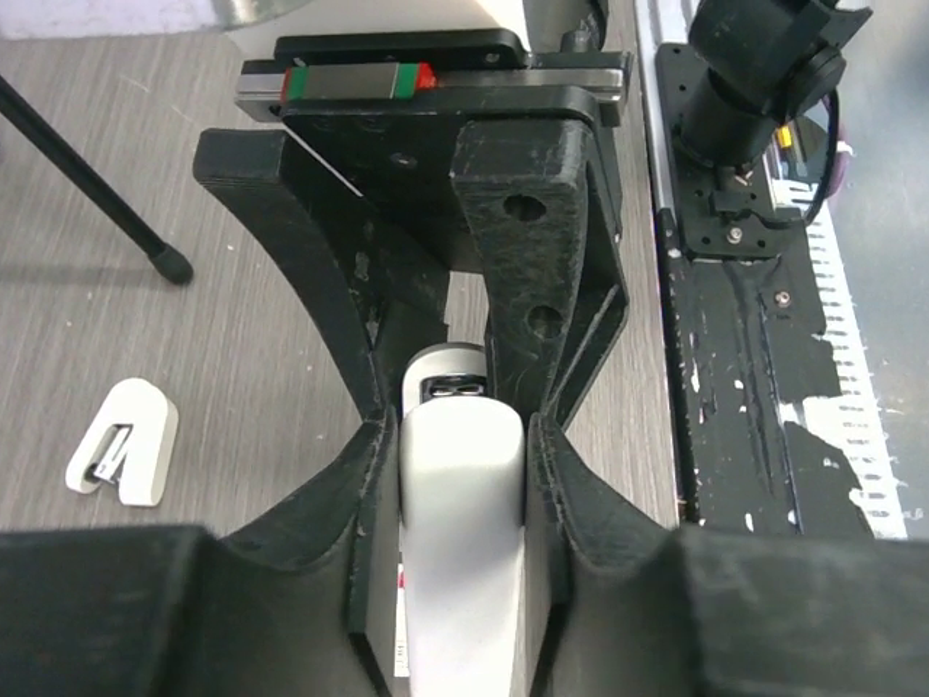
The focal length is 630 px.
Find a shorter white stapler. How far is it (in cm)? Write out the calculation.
Pixel: (124, 453)
Opposite edges: (114, 483), (141, 380)
Size in the image = √((141 − 114)² + (483 − 380)²) = 106 px
True size ≈ 5.8 cm
Distance from the camera = focal length × true size ÷ size in the image = 630 × 5.8 ÷ 106 = 34.5 cm
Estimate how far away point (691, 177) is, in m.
0.457
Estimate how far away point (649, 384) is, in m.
0.401
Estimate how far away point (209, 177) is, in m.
0.123
